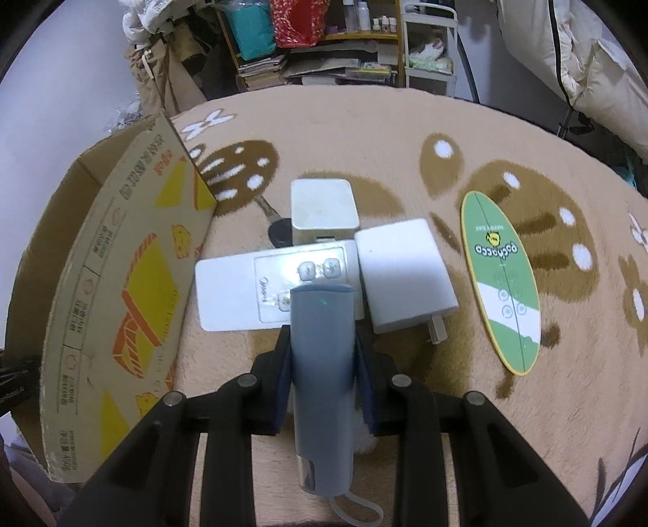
How far away from the viewer does the green oval board at 502,279 sit? In cm, please. Leave out the unit.
Answer:
14.0
What's farther from the viewpoint: the box at 122,283 or the small white cube at 324,205?
Answer:
small white cube
Range to the flat white remote at 243,292? In cm, please. Leave out the unit.
Answer:
14.8
How far do you reckon the white charger at 405,272 is from the black key at 278,231? In cm, please. Leave out the unit.
Answer:
9.9
The black key at 278,231 or pixel 310,96, which one's closer?
Answer:
black key at 278,231
distance from camera to the white charger at 405,272? In cm, please. Leave out the unit.
Answer:
13.9
Which is nearest the camera out of pixel 339,82 and pixel 160,174?
Answer:
pixel 160,174
How much distance separates the camera from pixel 328,459? In cm, please. Leave out the unit.
Answer:
8.2
